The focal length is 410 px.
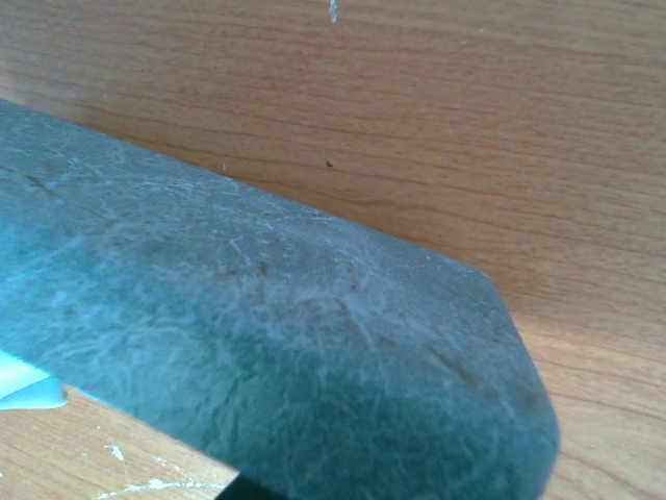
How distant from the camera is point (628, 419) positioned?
109 millimetres

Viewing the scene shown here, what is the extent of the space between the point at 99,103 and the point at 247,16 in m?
0.057

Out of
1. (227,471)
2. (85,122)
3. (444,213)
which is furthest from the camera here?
(227,471)

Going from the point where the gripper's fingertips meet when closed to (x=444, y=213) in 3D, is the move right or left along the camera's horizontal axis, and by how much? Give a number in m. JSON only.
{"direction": "right", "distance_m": 0.028}

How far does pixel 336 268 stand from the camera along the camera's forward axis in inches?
3.07

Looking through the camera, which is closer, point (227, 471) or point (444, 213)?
point (444, 213)

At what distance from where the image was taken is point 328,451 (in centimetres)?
4.6

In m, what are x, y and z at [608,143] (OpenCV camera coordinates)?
(0.065, -0.025, 0.095)

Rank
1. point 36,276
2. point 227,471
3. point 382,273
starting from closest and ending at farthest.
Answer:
point 36,276
point 382,273
point 227,471

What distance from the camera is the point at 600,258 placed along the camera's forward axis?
101 millimetres

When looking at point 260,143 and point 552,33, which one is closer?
point 552,33

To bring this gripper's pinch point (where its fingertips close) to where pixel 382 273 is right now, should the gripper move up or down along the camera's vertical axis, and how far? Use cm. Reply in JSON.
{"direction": "up", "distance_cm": 2.7}

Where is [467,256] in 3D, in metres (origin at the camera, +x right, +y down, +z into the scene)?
(0.037, 0.002, 0.110)

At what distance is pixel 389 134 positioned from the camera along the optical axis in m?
0.108

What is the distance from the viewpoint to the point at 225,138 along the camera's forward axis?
120mm

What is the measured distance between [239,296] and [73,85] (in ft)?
0.389

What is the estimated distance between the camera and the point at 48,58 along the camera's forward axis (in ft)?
0.427

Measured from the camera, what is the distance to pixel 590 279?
0.103m

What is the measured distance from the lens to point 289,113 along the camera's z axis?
4.46 inches

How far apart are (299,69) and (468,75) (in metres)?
0.044

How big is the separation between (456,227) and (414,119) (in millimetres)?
30

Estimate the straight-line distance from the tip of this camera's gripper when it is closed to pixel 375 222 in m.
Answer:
0.045

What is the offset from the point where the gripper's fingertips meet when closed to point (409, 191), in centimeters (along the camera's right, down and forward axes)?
(1.9, -4.8, 1.4)

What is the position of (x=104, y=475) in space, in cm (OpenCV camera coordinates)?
(-9.9, 9.8, 17.4)

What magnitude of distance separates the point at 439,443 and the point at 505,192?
7.5cm

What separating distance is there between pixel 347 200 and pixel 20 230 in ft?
0.253

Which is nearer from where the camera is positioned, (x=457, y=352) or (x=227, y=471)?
(x=457, y=352)
